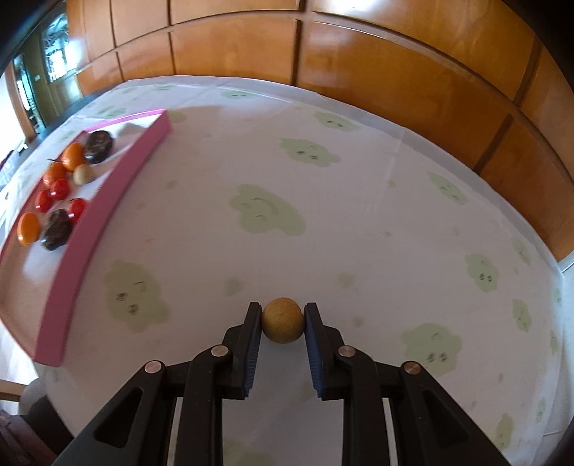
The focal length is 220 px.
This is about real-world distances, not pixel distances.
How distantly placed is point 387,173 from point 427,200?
0.186ft

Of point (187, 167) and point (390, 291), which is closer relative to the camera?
point (390, 291)

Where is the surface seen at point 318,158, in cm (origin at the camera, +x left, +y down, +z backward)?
(-3.9, -10.0, -22.1)

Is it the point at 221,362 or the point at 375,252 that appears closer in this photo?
the point at 221,362

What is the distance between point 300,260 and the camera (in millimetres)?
161

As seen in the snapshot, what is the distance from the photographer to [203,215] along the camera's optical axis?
173 millimetres

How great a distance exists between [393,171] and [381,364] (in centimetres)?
22.4

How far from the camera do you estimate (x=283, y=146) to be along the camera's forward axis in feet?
0.745

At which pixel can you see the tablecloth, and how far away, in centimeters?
[323,214], 18.3 centimeters

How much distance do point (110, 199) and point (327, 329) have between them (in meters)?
0.206

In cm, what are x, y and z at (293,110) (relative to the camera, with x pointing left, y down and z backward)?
(-1.6, -20.2, -27.3)

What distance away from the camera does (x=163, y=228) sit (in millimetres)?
163

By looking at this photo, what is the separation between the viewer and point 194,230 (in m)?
0.165

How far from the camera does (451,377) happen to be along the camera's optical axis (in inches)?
4.59

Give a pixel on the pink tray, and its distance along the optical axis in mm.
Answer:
(108, 200), 150 mm

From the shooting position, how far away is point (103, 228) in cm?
15.4

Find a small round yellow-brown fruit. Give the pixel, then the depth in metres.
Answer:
(282,320), 0.108 metres

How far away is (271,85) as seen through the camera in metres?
0.326

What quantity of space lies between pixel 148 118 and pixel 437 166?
1.351 ft

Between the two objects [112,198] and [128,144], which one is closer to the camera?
[112,198]
